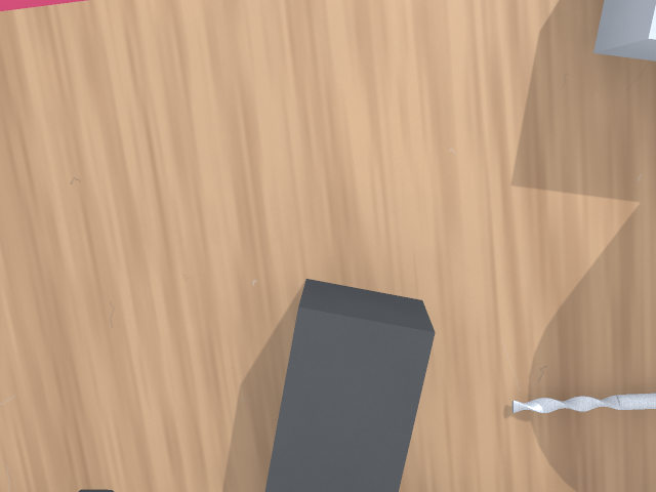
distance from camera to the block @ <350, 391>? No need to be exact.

18 centimetres.

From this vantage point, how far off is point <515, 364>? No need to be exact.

21 centimetres.

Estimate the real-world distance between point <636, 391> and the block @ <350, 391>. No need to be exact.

10 centimetres.

